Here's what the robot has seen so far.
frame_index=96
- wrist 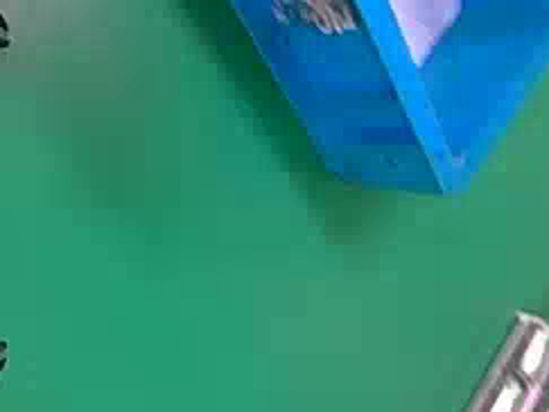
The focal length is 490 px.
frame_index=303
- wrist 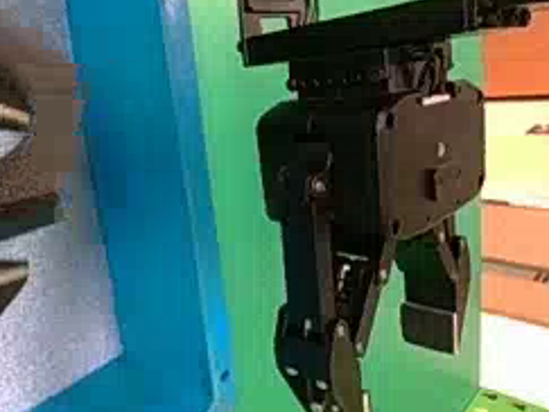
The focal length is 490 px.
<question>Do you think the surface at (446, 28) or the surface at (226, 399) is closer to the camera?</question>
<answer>The surface at (446, 28)</answer>
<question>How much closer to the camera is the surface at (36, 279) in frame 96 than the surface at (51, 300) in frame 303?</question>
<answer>4.3 cm</answer>
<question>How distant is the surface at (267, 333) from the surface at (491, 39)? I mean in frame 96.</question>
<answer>28.9 cm</answer>
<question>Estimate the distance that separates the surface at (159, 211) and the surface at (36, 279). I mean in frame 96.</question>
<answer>8.3 cm</answer>
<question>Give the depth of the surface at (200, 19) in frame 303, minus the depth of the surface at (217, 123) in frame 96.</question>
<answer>6.2 cm</answer>
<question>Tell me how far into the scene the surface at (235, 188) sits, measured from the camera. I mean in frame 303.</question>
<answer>44.1 cm</answer>
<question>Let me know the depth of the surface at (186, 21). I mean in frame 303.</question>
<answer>25.7 cm</answer>
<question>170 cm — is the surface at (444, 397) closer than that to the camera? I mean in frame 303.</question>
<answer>Yes</answer>
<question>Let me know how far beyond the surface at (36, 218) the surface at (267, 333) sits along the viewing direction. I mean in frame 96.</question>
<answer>11.6 cm</answer>
